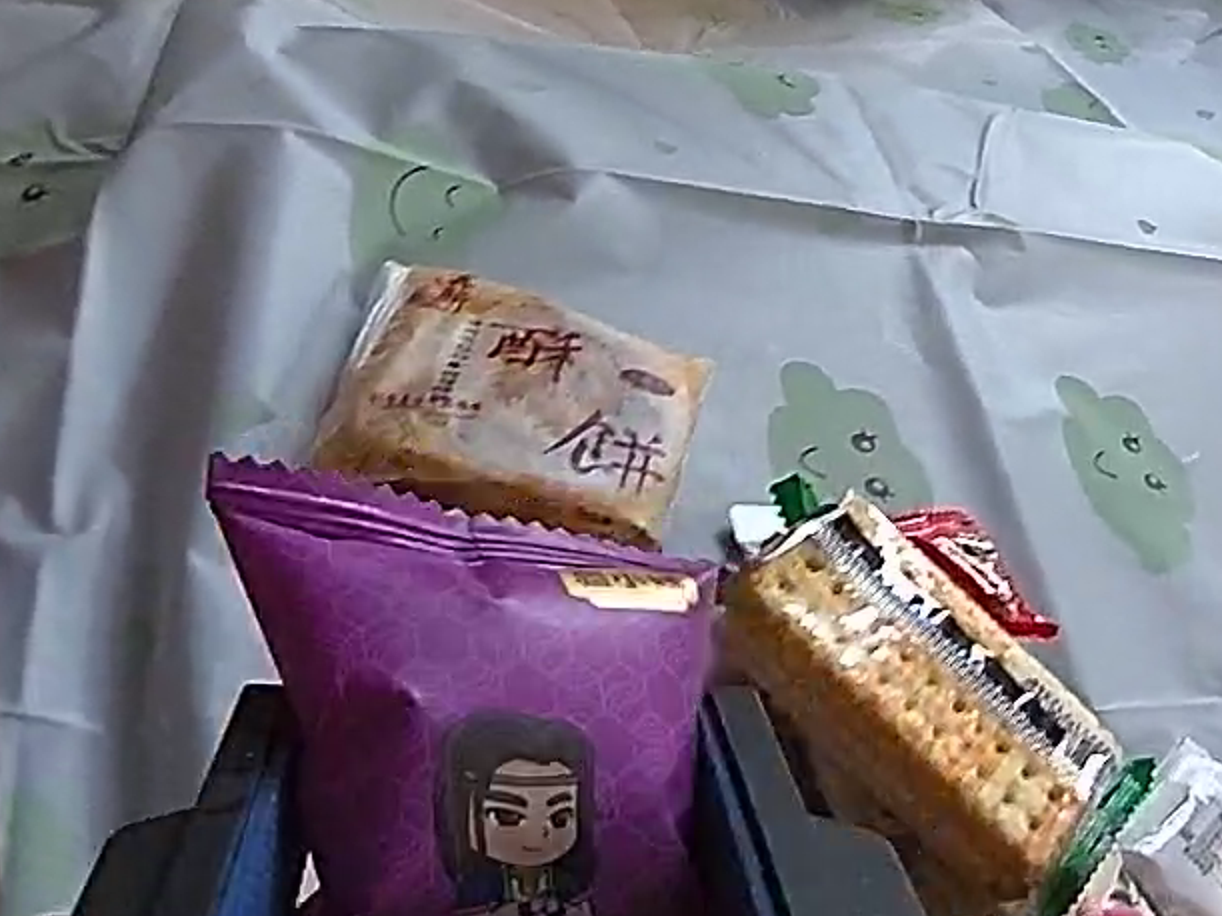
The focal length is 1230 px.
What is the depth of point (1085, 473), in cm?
31.2
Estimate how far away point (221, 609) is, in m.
0.241
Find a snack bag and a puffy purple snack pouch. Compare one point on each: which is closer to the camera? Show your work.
Snack bag: pixel (497, 401), depth ≈ 26.7 cm
Puffy purple snack pouch: pixel (497, 691), depth ≈ 10.5 cm
Depths: 10.5 < 26.7
Answer: puffy purple snack pouch
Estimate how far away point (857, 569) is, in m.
0.246
